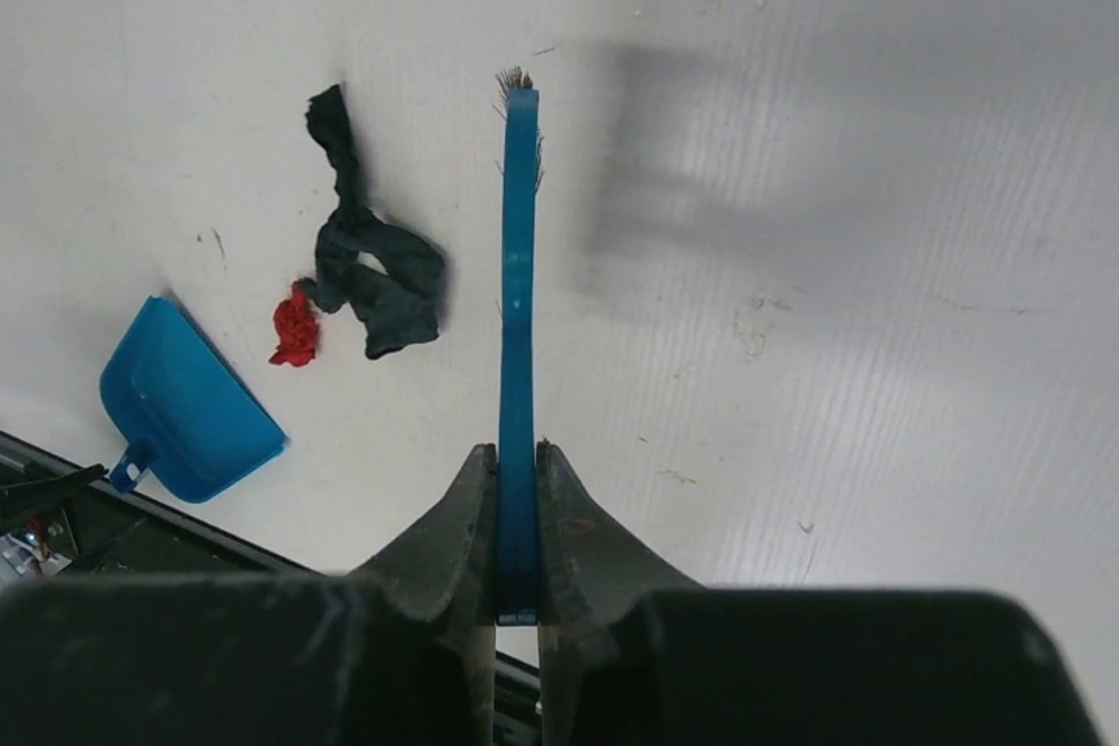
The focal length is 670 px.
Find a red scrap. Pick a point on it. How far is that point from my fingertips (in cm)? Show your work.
Where the fingertips would meet: pixel (511, 451), depth ≈ 14.9 cm
Red scrap: pixel (292, 319), depth ≈ 37.9 cm
Forward = object depth - fingertip depth = 37.9 - 14.9 = 23.0 cm
Right of the fingertips ≈ -12.5 cm
Down from the fingertips ≈ -4.7 cm
Straight-line distance = √(forward² + right² + down²) = √(23.0² + (-12.5)² + (-4.7)²) = 26.6 cm
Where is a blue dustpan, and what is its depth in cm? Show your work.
Pixel: (201, 434)
Edges: (112, 357), (223, 489)
Span in the image = √((223 - 112)² + (489 - 357)²) = 172 px
Physical span ≈ 12.3 cm
Distance from the camera = focal length × physical span / span in the image = 670 × 12.3 / 172 = 47.9 cm
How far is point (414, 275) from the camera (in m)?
0.33
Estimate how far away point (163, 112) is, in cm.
37.5
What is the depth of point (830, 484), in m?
0.29
